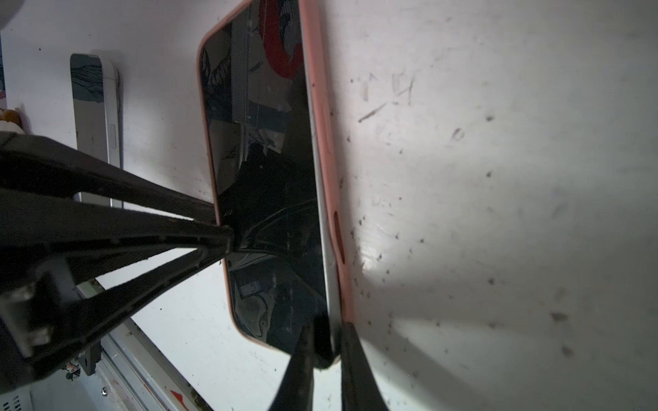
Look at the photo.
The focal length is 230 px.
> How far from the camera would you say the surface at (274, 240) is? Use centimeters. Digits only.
10.9
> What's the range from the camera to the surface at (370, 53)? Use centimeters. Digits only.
8.3
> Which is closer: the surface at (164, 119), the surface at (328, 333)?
surface at (328, 333)
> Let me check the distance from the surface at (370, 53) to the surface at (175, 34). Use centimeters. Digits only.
12.6
